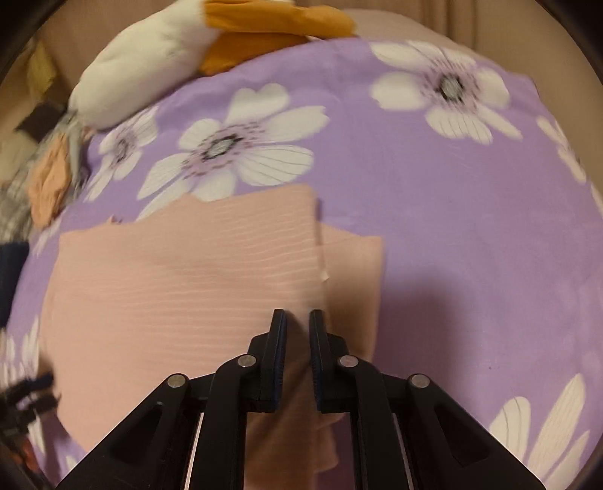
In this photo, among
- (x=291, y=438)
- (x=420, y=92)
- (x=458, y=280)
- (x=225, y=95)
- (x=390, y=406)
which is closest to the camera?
(x=390, y=406)

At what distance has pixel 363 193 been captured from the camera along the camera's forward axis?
0.164 m

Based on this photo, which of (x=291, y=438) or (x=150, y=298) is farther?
(x=150, y=298)

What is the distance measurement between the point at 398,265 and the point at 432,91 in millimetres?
281

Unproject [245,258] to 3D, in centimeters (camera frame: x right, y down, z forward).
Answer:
(-3.4, -0.1, 14.0)

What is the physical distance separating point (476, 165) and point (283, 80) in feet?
0.859

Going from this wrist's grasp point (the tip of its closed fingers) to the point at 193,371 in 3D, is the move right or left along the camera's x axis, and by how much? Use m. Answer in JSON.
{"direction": "left", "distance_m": 0.063}

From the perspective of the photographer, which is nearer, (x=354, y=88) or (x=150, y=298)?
(x=150, y=298)

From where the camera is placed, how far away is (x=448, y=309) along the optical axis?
11.2 centimetres

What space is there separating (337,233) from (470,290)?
0.093 metres

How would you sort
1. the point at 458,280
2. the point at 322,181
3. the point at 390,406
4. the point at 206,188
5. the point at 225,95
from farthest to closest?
1. the point at 225,95
2. the point at 206,188
3. the point at 322,181
4. the point at 458,280
5. the point at 390,406

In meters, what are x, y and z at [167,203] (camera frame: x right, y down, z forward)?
(-0.138, -0.059, 0.209)

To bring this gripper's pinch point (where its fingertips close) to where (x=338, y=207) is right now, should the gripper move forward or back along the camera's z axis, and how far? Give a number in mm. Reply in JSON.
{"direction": "forward", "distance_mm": 32}

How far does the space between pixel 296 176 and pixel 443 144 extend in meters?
0.151

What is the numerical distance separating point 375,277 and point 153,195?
0.820 ft

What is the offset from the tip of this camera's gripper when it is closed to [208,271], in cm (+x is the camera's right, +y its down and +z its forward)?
(-6.0, -2.9, 1.2)

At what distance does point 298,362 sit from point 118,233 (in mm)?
222

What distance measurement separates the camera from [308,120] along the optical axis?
23.1 centimetres

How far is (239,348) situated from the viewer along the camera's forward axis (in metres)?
0.114

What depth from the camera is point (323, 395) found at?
0.067 meters

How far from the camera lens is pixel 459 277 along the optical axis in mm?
119

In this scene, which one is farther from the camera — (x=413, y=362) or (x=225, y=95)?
(x=225, y=95)

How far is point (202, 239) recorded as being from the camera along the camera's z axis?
0.515 ft

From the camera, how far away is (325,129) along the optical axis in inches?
8.54

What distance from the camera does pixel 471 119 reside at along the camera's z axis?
0.638ft

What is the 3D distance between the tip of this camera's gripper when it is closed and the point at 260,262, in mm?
43

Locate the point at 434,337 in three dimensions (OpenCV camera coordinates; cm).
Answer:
(7.3, 4.2, 10.7)
